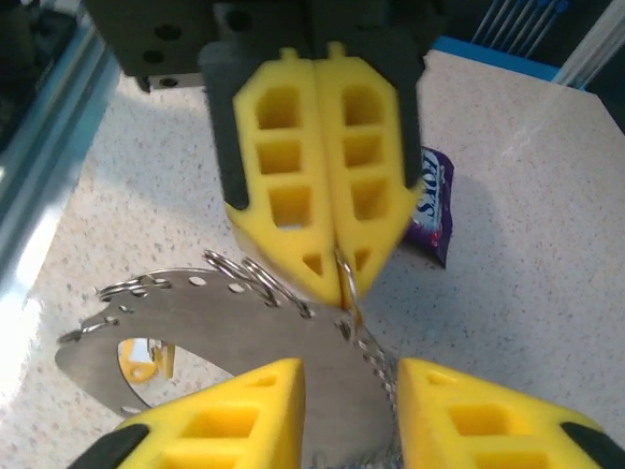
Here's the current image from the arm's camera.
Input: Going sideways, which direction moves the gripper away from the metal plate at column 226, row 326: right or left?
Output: right
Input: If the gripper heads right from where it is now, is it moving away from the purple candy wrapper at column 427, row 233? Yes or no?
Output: no
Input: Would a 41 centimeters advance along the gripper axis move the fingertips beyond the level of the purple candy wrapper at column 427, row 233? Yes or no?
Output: yes
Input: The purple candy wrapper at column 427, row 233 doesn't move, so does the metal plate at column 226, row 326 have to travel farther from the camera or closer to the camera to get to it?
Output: farther
